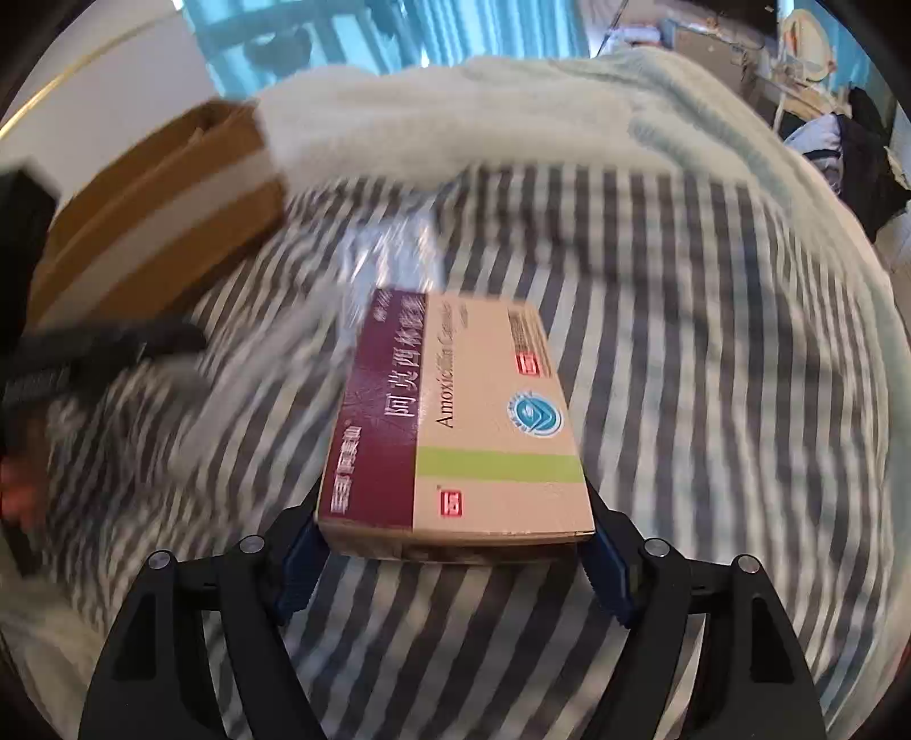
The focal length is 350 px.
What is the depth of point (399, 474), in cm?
9.4
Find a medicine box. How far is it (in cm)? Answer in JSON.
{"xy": [455, 421], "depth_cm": 10.9}
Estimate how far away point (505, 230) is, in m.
0.227
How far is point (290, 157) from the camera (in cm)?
34.0
